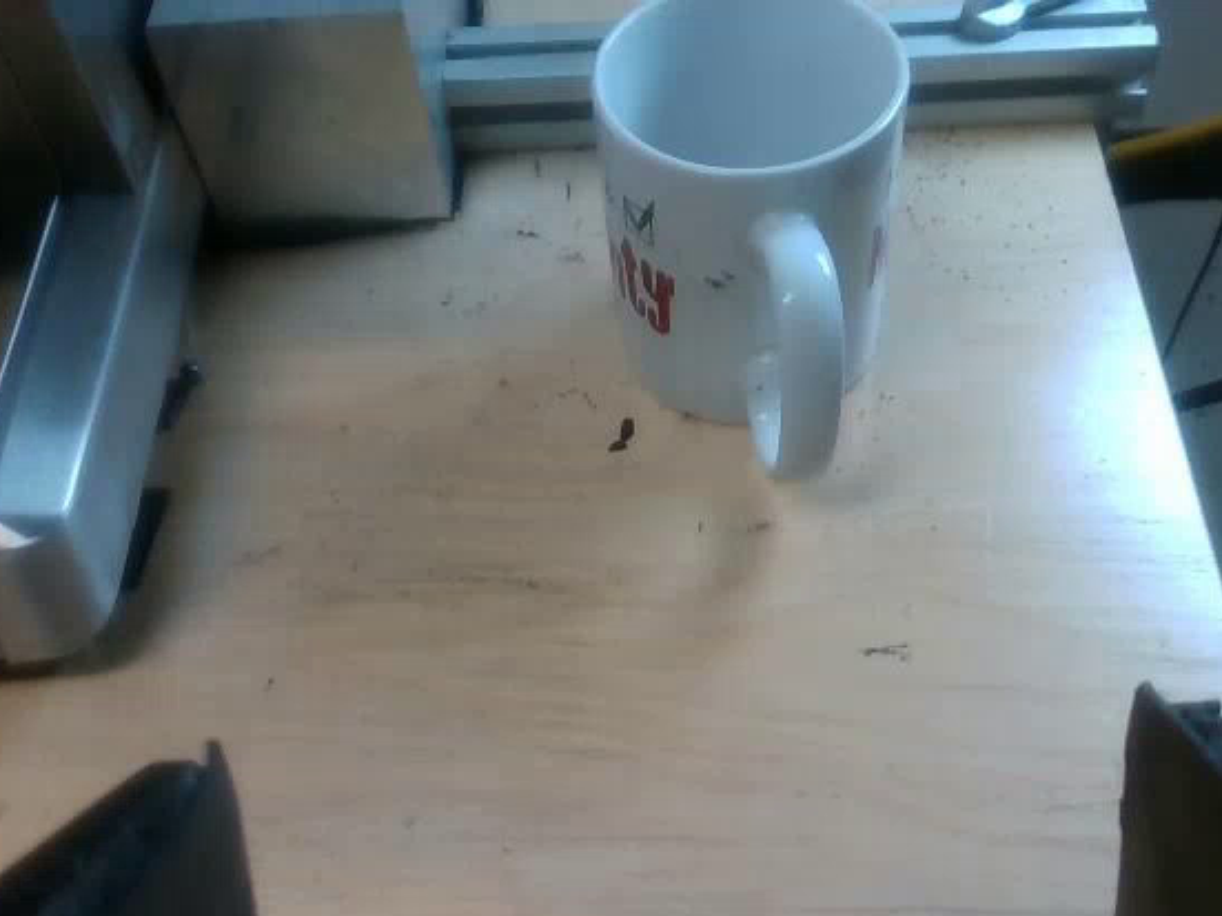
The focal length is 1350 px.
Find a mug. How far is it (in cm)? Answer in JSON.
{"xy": [695, 287], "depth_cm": 36.7}
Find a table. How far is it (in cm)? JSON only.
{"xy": [597, 666], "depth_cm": 36.7}
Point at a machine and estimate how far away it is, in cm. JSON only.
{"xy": [43, 446], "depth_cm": 35.3}
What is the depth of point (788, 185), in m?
0.34
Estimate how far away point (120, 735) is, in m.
0.36
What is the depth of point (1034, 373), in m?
0.42
